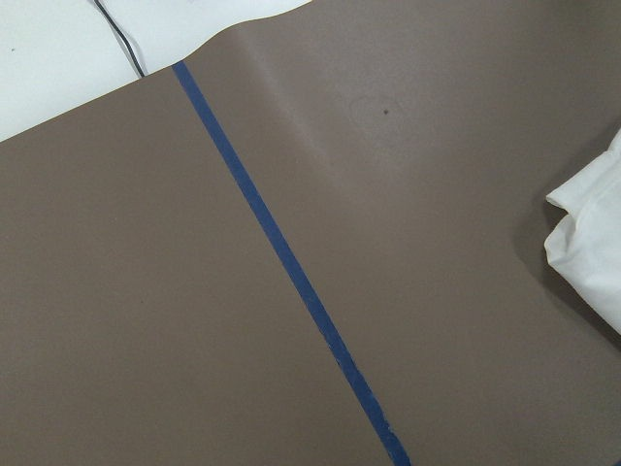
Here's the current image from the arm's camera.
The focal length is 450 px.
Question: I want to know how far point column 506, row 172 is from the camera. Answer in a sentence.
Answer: The depth of point column 506, row 172 is 334mm.

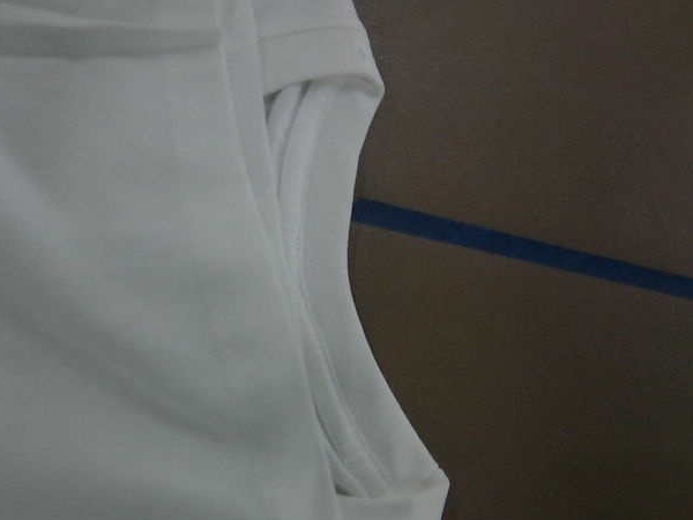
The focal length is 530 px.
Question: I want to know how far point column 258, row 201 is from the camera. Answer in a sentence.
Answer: The depth of point column 258, row 201 is 179mm.

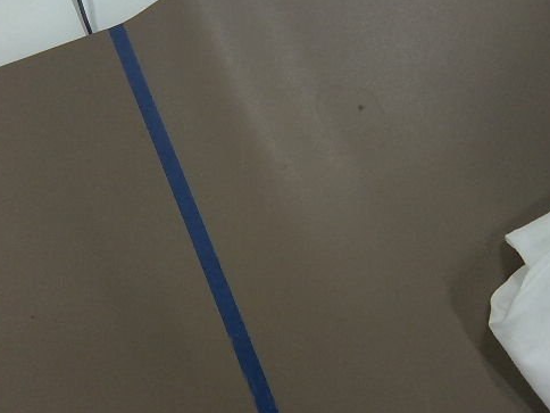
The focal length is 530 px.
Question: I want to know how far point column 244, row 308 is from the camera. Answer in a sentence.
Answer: The depth of point column 244, row 308 is 293mm.

